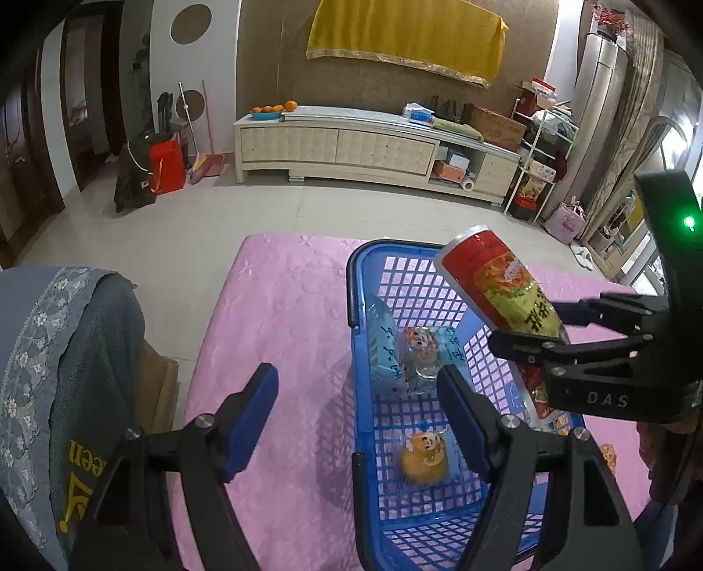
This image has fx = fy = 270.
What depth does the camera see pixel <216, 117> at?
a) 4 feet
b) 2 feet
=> a) 4 feet
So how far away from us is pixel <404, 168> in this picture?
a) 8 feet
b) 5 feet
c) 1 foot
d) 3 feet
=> b) 5 feet
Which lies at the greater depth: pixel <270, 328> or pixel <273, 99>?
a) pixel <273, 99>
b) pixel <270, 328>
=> a) pixel <273, 99>
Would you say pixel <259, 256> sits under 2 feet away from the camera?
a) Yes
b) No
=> a) Yes
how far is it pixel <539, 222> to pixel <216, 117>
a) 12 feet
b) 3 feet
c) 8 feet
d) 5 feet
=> c) 8 feet
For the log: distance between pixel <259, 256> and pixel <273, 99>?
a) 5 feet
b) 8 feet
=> a) 5 feet
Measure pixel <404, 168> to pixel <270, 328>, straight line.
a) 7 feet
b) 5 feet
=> b) 5 feet
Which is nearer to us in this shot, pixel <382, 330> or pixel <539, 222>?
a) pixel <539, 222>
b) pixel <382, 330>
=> b) pixel <382, 330>
